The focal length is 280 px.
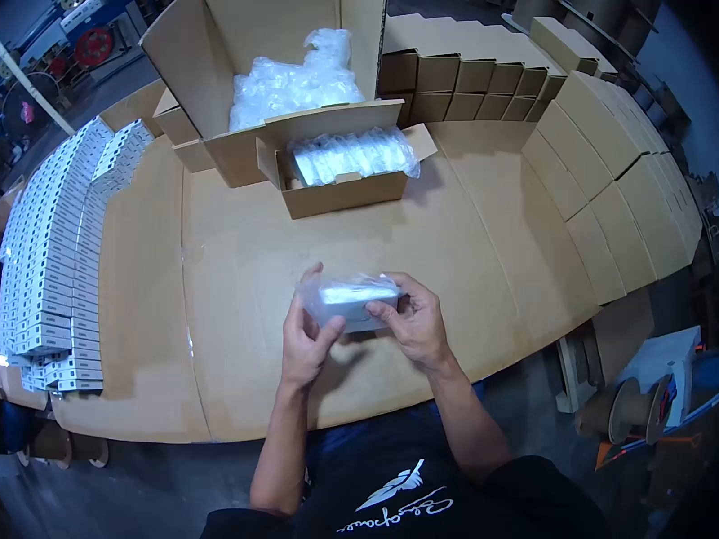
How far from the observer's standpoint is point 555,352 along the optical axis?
3.633 ft

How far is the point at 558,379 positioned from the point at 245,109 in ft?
5.659

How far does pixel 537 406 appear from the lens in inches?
44.61

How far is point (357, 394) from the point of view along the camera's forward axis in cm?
40.6

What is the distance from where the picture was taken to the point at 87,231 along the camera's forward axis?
0.417 m

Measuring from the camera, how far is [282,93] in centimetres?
47.1

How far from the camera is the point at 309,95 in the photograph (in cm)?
49.3

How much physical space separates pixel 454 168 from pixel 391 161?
0.213 metres

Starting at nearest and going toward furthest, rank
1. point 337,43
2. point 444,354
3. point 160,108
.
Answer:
point 444,354 < point 160,108 < point 337,43

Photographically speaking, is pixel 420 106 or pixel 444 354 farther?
pixel 420 106

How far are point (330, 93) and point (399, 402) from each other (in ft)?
1.999

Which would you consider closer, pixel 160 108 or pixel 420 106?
pixel 160 108

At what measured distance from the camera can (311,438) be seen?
17.07 inches

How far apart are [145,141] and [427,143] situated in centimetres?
72.6

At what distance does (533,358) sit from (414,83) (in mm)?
1276

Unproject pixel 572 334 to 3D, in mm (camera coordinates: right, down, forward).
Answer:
(1106, 325, 1080)

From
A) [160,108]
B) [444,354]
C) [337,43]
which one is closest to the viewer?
[444,354]

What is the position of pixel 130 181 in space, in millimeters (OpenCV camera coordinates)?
(-597, -238, 516)

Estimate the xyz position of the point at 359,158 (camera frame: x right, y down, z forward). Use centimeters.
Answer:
(0.3, -18.2, 43.0)

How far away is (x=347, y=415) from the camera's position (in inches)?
15.65

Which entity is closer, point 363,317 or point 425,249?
point 363,317

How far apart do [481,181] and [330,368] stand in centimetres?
49.5

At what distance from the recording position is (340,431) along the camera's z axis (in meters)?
0.441
